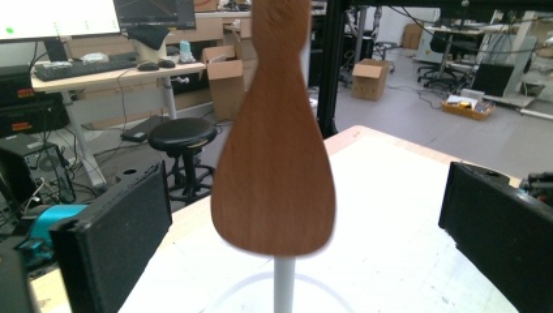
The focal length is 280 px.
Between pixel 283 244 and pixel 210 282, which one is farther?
pixel 210 282

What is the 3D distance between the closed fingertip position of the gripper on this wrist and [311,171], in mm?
47

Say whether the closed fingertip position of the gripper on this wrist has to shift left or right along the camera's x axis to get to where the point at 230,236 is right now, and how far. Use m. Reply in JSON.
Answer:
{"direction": "left", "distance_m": 0.040}

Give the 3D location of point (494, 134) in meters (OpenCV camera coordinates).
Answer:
(1.844, -0.182, 2.372)

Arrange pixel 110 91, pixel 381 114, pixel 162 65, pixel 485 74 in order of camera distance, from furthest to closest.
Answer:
pixel 485 74, pixel 381 114, pixel 110 91, pixel 162 65

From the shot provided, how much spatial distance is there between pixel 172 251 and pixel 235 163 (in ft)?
1.133

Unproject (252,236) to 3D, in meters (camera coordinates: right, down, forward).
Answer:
(-0.016, 0.052, 0.184)

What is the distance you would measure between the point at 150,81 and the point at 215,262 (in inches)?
67.94

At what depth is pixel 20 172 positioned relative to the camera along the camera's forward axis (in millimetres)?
1268

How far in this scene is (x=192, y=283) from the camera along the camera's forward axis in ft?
1.286

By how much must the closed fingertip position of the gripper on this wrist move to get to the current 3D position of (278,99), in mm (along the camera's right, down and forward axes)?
(-9, -36, 28)

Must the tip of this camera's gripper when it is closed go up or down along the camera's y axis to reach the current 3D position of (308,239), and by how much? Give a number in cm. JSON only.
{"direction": "down", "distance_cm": 4.5}

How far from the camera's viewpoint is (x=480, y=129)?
247.8 cm

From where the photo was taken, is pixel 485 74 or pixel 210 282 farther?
pixel 485 74

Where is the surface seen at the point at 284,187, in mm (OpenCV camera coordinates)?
(5, 18, 164)

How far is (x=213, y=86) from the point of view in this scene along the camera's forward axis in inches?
90.10

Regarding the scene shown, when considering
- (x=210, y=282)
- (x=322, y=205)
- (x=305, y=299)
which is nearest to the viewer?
(x=322, y=205)

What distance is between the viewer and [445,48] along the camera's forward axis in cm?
359.1

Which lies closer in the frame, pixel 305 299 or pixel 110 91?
pixel 305 299

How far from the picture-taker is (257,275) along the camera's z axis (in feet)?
1.284

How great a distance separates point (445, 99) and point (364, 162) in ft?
10.067

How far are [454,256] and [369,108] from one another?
263.0cm

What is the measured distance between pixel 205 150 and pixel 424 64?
428.9 cm

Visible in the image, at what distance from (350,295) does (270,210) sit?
0.922ft

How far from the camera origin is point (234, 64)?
2174mm

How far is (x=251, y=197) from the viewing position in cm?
16.9

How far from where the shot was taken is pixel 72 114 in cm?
160.0
